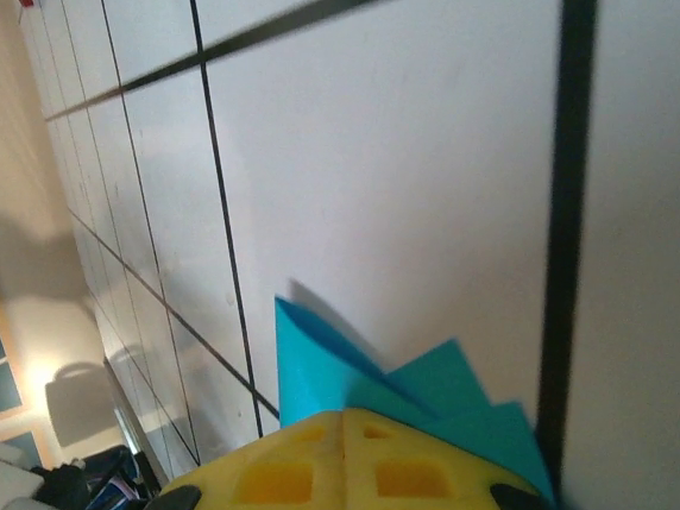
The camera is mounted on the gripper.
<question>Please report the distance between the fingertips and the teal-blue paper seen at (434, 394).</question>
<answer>About 25 millimetres.</answer>
